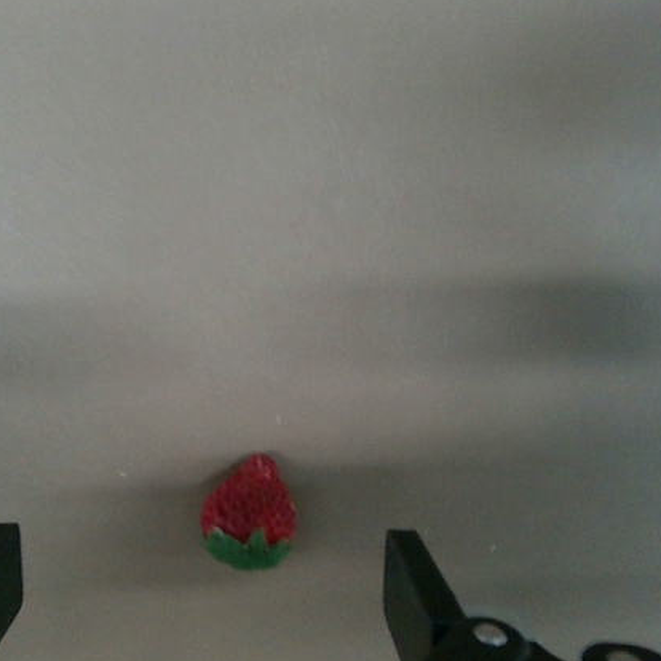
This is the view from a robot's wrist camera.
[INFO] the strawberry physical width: 0.033 meters.
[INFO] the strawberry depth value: 0.200 meters.
